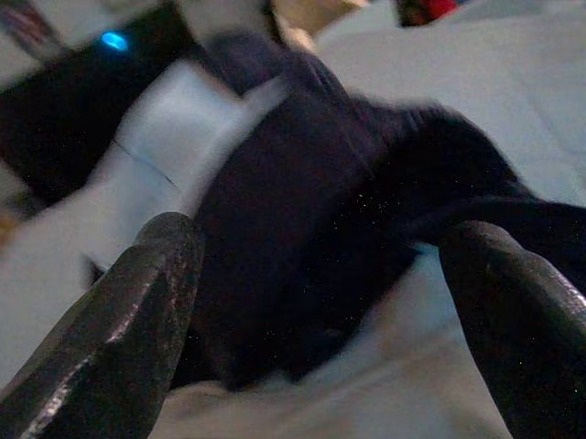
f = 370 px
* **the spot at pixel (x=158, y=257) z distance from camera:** 7 centimetres
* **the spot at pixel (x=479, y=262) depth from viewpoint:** 8 centimetres
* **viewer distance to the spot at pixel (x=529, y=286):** 7 centimetres
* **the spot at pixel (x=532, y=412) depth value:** 7 centimetres
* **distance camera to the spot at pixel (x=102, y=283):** 7 centimetres
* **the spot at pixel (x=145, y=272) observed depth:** 7 centimetres
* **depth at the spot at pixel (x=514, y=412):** 7 centimetres
